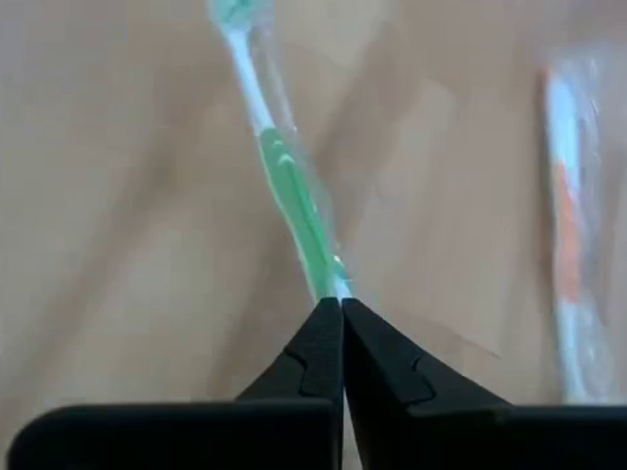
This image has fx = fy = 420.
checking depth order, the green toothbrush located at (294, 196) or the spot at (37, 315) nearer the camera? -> Should be the spot at (37, 315).
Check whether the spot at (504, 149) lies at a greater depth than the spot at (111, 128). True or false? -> true
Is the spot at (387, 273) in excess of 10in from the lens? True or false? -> false
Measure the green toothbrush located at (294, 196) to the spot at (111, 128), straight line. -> I'd say 2.5in.
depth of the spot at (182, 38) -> Looks like 5.8in.
